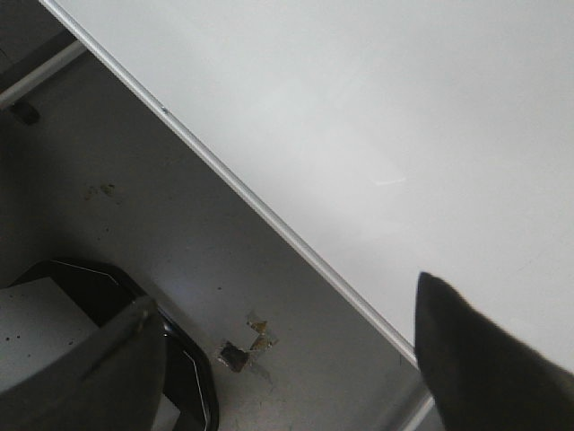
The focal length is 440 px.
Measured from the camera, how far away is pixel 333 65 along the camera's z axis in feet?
1.147

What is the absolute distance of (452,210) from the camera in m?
0.347

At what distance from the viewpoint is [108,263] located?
1.068 m

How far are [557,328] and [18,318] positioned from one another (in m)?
0.713

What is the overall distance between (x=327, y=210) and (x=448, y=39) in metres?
0.182

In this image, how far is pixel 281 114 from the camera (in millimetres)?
400

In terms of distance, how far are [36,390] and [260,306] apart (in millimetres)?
1019

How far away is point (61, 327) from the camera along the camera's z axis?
75.5 cm

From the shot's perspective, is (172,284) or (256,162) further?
(172,284)

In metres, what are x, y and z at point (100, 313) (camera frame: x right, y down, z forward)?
(-0.364, 0.214, 0.879)

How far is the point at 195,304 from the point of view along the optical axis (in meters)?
1.058

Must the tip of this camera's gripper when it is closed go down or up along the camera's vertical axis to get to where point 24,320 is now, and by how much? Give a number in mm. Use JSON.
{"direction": "down", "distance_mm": 147}

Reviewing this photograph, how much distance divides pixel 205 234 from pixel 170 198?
13.1 cm

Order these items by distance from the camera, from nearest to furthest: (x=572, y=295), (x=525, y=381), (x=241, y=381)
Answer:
(x=525, y=381) < (x=572, y=295) < (x=241, y=381)

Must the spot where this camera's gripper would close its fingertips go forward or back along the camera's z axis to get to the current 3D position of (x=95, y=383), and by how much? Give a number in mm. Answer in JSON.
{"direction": "back", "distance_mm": 40}

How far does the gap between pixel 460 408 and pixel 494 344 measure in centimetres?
1.8

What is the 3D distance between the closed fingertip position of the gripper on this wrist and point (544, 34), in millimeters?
251

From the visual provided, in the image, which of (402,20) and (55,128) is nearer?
(402,20)

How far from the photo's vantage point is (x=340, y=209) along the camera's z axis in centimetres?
41.0

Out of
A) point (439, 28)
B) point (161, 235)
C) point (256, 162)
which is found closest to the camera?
point (439, 28)

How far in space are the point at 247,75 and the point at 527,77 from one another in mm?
225

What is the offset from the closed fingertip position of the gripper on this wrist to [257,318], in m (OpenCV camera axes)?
(-0.066, 0.239, 0.943)

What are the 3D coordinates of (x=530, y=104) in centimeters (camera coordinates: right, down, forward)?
(15.8, -6.4, 28.6)

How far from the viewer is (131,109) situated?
1.179 meters

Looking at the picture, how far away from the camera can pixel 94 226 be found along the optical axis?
1093 millimetres

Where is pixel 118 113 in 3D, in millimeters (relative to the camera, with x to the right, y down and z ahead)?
(-437, -242, 1175)

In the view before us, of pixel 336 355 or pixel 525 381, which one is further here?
pixel 336 355
